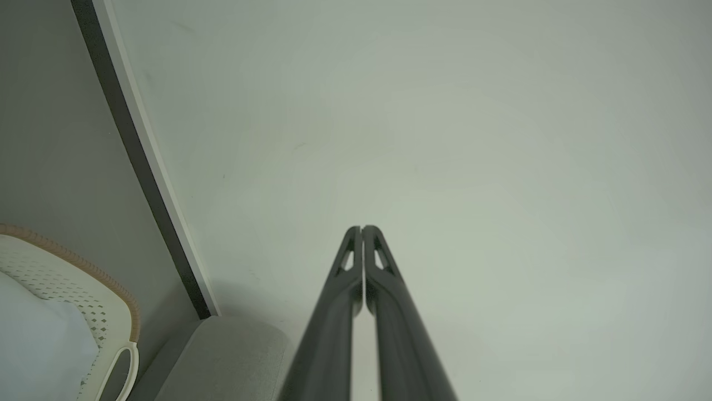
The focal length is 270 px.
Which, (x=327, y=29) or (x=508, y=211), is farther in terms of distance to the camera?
(x=508, y=211)

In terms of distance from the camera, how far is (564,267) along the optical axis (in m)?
0.696

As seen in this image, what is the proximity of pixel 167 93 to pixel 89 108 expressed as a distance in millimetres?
141

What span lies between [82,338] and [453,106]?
2.465ft

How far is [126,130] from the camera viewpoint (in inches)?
21.68

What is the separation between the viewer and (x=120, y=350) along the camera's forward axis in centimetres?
41.9

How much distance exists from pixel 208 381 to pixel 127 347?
0.202 m

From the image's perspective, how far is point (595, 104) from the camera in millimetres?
503

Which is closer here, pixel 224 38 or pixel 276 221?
pixel 224 38

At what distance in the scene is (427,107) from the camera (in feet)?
1.709

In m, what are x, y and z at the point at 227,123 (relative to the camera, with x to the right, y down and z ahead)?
(-0.260, -0.178, 0.543)

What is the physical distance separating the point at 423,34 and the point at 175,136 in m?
0.523

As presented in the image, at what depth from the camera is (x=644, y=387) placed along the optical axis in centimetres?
94.0

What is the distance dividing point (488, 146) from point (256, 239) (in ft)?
1.892

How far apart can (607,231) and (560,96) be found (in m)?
0.368

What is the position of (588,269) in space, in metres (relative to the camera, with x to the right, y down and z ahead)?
(0.606, 0.150, 0.693)

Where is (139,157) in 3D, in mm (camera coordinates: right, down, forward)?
(-474, -120, 580)

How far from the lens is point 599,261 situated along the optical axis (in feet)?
2.227

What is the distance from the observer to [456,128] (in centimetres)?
53.9

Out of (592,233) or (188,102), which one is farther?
(592,233)

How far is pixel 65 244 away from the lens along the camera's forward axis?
0.445 meters
